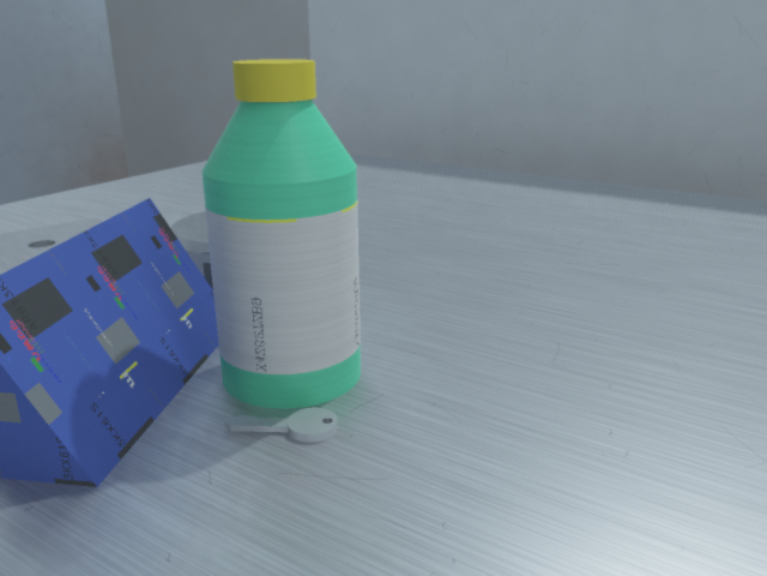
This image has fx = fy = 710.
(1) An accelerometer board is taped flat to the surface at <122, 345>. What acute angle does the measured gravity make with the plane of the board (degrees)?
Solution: 30
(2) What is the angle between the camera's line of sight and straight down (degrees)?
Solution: 69
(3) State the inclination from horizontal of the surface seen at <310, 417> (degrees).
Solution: 0
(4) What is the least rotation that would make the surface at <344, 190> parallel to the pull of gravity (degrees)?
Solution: 0
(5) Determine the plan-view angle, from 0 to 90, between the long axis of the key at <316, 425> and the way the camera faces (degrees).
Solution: 78
